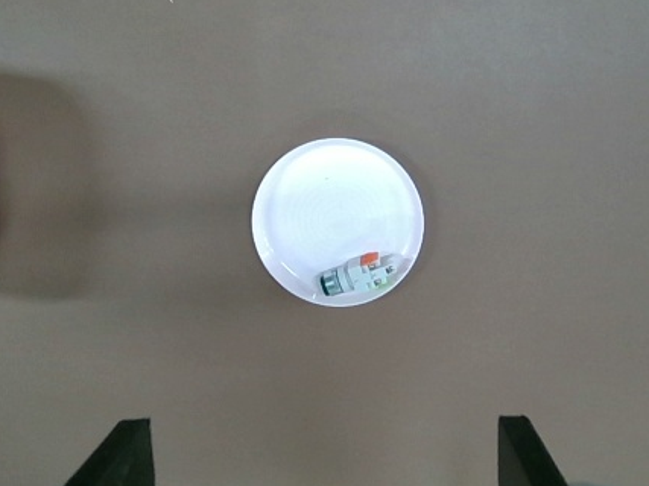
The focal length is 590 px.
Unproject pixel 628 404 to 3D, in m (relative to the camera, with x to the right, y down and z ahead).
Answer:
(0.352, 0.188, 0.664)

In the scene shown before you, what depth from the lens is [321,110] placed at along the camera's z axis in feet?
2.043

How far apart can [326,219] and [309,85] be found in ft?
0.473

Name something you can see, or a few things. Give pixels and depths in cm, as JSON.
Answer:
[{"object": "pink plate", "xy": [332, 190], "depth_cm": 63.7}]

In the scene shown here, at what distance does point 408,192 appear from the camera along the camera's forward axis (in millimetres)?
623

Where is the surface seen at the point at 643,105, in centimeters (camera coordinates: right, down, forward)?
(33.4, -14.4, 58.6)

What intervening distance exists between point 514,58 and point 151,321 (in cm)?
49.8

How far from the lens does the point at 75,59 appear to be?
637 mm

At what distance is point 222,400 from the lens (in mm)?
713

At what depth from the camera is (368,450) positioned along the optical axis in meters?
0.710

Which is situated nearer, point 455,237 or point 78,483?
point 78,483

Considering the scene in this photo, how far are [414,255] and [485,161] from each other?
12.7cm

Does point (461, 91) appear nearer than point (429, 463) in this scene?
Yes

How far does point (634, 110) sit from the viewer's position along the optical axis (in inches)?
23.15

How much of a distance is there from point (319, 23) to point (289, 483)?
1.764 ft

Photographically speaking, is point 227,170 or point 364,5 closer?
point 364,5

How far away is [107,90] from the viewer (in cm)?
64.1

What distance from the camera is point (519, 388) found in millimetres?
673
